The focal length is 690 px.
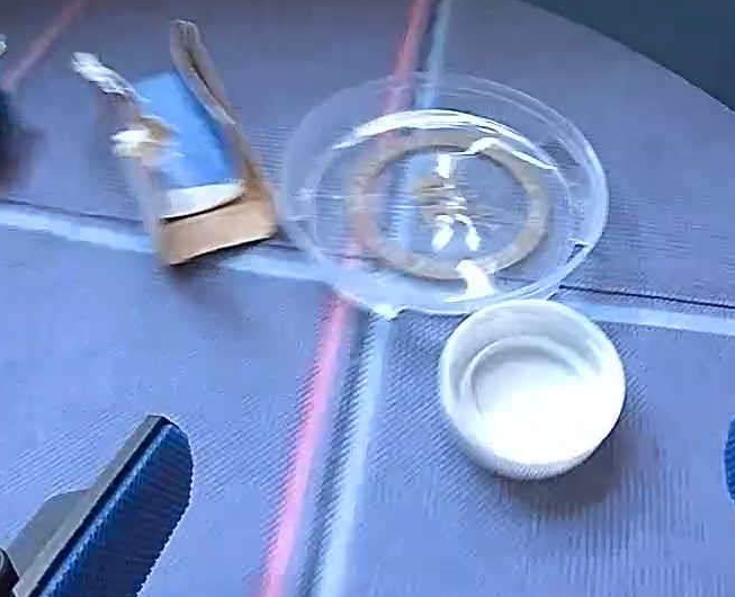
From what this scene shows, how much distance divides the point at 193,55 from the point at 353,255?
8.4 centimetres

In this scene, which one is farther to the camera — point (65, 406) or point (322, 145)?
point (322, 145)

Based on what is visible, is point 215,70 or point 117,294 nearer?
point 117,294

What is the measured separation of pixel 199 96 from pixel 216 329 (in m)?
0.068

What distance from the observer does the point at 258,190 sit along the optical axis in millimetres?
186

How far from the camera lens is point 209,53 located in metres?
0.234

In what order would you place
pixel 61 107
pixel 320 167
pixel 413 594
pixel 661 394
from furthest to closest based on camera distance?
1. pixel 61 107
2. pixel 320 167
3. pixel 661 394
4. pixel 413 594

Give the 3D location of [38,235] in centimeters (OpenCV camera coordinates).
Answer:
(-9.6, -1.6, 18.3)

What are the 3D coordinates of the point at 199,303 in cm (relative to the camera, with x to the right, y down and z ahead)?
(-4.2, 0.2, 17.0)

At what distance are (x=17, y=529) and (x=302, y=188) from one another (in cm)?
11.7

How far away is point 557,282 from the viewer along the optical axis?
16.8 cm

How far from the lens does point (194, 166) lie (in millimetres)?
188

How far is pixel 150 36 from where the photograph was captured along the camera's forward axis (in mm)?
241

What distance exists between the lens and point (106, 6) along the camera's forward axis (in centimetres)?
25.7

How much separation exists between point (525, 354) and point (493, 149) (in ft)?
0.247

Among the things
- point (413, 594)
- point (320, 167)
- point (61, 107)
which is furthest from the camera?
point (61, 107)

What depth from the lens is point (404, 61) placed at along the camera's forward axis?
229 mm

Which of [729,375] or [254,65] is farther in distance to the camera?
[254,65]

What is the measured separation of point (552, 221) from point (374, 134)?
6.1 cm

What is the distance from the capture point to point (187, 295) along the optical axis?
171 millimetres

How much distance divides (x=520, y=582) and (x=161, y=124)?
0.136 m

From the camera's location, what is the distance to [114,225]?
0.185 m

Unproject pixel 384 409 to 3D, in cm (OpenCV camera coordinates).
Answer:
(0.3, 2.5, 15.3)
